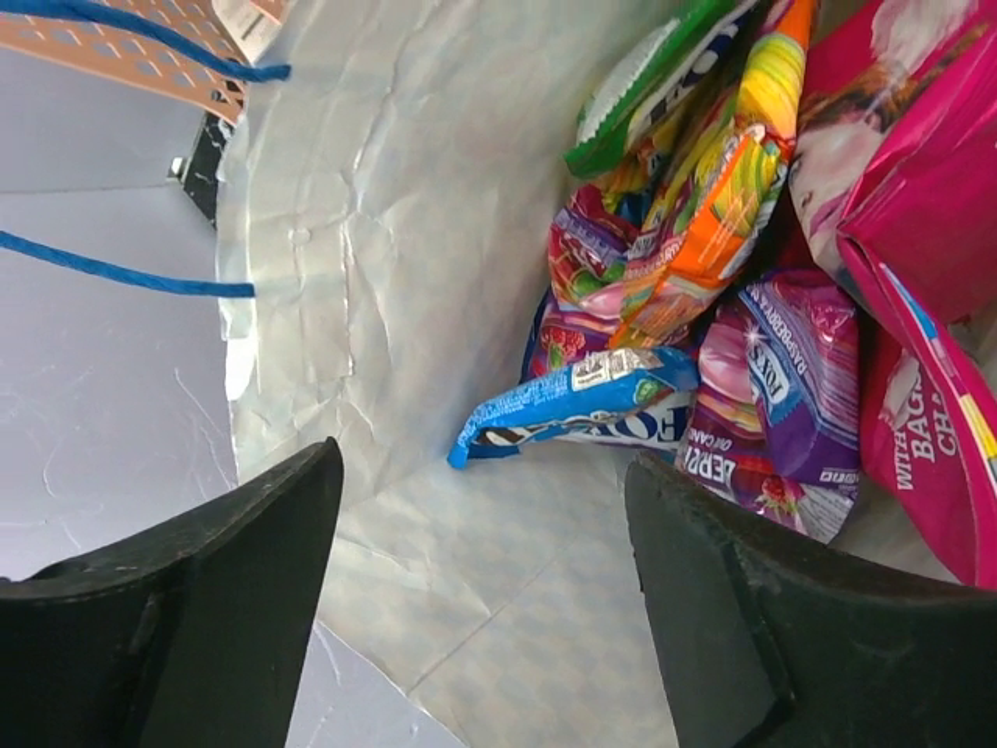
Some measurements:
Projected onto the approach axis, the distance from the fingertips to the peach perforated file rack at (136, 61) comes to 33 cm.
Depth-wise, along the approach, the green packet at (673, 58) lies in front of the fingers by 13 cm.
To line the gripper up with the green packet at (673, 58), it needs to move 6 cm to the right.
For the fingertips to be even with the blue packet at (608, 388), the arm must advance 8 cm.
The peach perforated file rack at (136, 61) is positioned to the gripper's left.
